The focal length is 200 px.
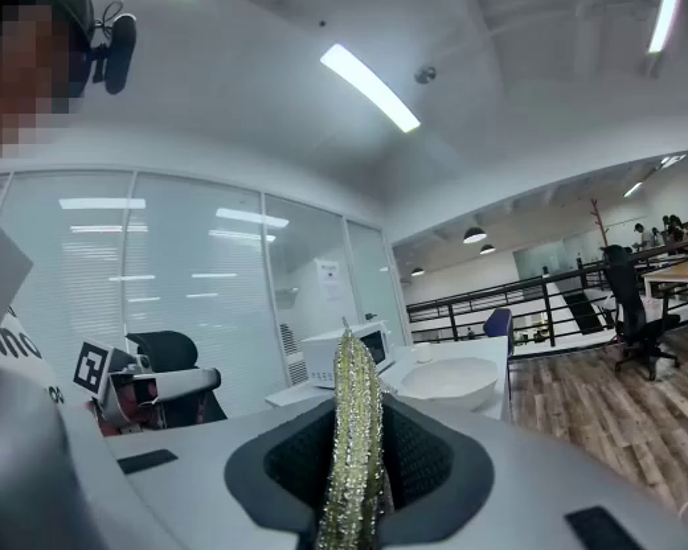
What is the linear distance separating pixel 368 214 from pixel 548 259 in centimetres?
450.5

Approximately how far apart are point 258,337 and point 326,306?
76.8 centimetres

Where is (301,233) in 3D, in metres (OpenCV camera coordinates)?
(-0.446, -0.433, 2.062)

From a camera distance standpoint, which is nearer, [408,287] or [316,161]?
[316,161]

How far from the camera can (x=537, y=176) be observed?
1817 millimetres

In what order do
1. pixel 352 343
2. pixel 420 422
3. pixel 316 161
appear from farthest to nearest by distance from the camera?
pixel 316 161 → pixel 352 343 → pixel 420 422

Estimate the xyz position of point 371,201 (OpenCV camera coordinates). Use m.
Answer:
(0.441, -1.242, 3.276)

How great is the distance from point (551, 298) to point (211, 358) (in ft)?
11.633

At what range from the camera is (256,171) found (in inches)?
72.57

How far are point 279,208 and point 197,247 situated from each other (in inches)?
34.90

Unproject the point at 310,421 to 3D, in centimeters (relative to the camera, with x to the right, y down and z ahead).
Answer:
(-1.4, 5.7, 6.7)

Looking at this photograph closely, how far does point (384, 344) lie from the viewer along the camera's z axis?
1.021 metres

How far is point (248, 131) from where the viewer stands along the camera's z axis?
181.9cm

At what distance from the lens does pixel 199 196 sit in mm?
1398

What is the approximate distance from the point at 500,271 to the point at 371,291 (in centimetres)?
379.5

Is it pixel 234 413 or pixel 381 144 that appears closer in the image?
pixel 234 413

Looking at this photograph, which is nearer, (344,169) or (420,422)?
(420,422)

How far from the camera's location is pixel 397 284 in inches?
122.32

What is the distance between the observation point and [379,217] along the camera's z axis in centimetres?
330.0

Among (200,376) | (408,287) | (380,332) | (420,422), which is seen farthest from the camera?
(408,287)

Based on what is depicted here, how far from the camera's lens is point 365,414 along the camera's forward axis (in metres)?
0.070

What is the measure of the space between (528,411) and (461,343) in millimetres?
959

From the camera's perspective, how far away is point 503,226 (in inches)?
145.17
